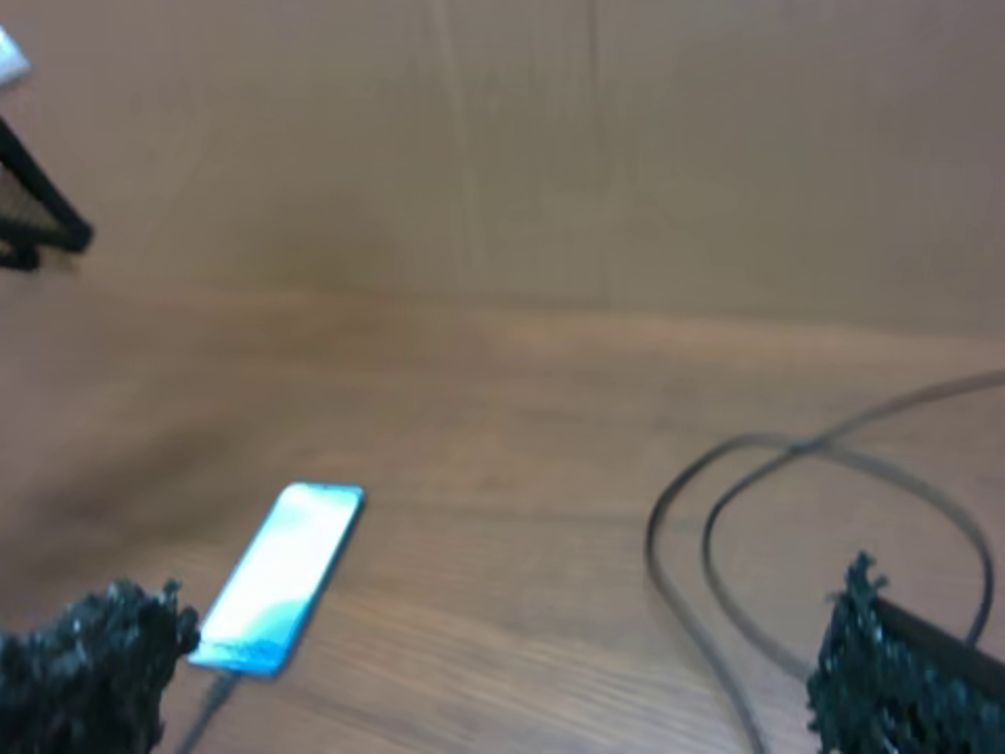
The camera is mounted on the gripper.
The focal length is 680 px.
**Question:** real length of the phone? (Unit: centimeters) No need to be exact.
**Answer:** Taking its longest dimension, the phone measures about 16 centimetres.

